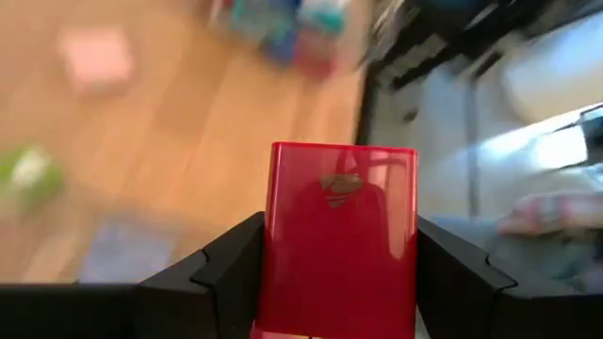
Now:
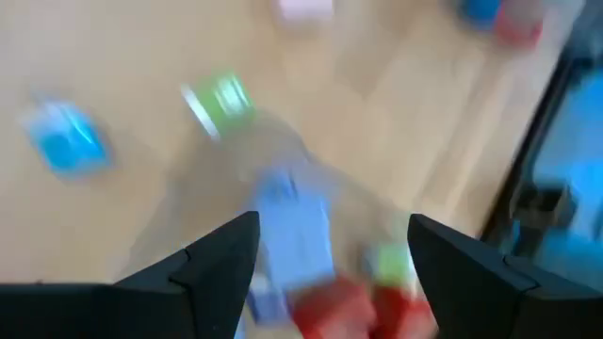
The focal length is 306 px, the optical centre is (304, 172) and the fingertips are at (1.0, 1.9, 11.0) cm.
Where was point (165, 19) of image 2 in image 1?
out of view
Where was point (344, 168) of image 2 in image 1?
[186, 209]
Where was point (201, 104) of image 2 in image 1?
out of view
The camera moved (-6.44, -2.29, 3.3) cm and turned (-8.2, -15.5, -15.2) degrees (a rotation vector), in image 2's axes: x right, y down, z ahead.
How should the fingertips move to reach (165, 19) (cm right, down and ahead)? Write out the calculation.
In image 1: out of view, so can't triangulate
Estimated depth ≈ 22.1 cm
Right of the camera ≈ -10.2 cm
Down from the camera ≈ -11.2 cm
From the fingertips = (right, down, depth) - fingertips = (-10.2, -11.2, 22.1) - (1.0, 1.9, 11.0) = (-11.2, -13.1, 11.1) cm
Between the fingers? no
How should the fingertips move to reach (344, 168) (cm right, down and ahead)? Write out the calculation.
In image 1: (186, 209)
Lens distortion: small
Corrected for the turn = (186, 209) rotated by (8.2, 15.5, 15.2) degrees = (274, 145)
Parallax in x = 274 - 344 = -70 px
Pixels from centre = 274 - 304 = -30 px
Depth = (focal length · move right - pixels from centre · move ahead) / parallax = (306 · (-6.44) - (-30) · 3.3) / (-70) = (-1970.64 - (-99)) / (-70) = -1871.64 / (-70) = 26.7 cm
Right of the camera = (x - centre x) · depth / focal length = (344 - 304) · 26.7 / 306 = 3.5 cm
Down from the camera = (y - centre y) · depth / focal length = (168 - 172) · 26.7 / 306 = -0.3 cm
From the fingertips = (right, down, depth) - fingertips = (3.5, -0.3, 26.7) - (1.0, 1.9, 11.0) = (2.5, -2.2, 15.7) cm
Between the fingers? no
